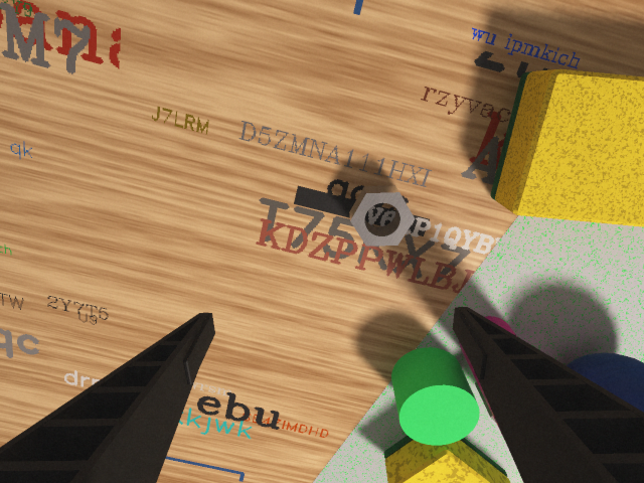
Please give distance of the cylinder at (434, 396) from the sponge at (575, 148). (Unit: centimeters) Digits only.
16.1
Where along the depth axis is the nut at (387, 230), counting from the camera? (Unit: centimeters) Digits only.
22.9
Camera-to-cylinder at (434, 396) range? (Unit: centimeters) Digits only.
24.0
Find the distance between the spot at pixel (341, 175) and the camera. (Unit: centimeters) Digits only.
22.8
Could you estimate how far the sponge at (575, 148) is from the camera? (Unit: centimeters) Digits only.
18.5
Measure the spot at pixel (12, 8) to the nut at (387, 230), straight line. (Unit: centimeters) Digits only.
23.5
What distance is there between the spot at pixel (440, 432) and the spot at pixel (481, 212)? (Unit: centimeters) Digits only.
14.5
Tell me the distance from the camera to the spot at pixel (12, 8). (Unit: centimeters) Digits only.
20.1
